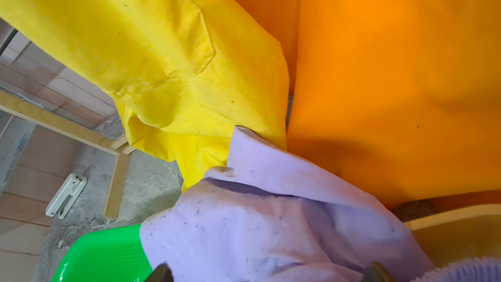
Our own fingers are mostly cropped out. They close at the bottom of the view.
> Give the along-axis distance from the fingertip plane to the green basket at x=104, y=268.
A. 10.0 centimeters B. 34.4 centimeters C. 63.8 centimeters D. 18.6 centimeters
D. 18.6 centimeters
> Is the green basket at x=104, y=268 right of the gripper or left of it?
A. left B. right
A. left
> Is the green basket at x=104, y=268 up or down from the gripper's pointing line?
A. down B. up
A. down
